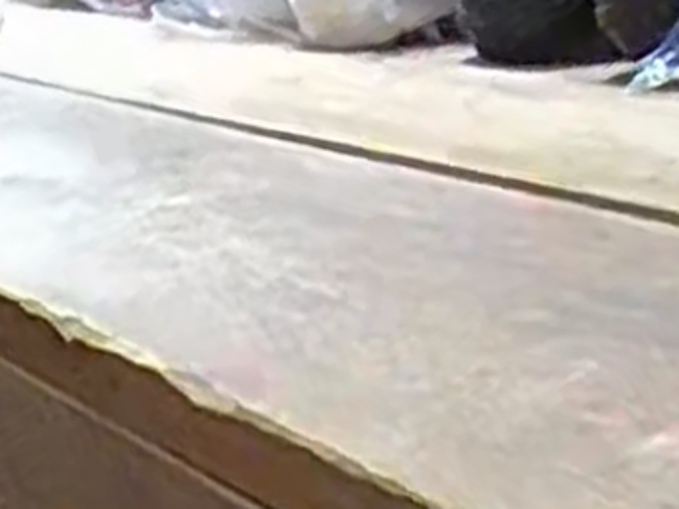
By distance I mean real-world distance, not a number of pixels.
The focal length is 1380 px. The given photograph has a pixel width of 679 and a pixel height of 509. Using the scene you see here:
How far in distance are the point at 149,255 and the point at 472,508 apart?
19.2 centimetres

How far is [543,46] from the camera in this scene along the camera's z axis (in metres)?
0.711

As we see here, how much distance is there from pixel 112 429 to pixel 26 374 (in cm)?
3.7

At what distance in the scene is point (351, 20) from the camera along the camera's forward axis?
80.1cm

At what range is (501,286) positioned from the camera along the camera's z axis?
0.368m

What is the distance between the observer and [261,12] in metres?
0.861

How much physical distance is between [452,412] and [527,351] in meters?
0.034

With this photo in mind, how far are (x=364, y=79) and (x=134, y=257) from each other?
38.5 cm

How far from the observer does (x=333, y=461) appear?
27.0 centimetres

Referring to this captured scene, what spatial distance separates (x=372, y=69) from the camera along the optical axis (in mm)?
779

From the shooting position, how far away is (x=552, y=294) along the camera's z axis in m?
0.356

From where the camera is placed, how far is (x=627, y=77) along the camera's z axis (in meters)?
0.646

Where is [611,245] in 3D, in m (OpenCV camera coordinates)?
(0.078, -0.003, 0.391)

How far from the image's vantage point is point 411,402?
29.3 centimetres

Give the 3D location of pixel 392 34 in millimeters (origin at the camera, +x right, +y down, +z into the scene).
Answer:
(31, -127, 796)

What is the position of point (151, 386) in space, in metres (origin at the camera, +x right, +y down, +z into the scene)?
(-0.044, 0.031, 0.325)
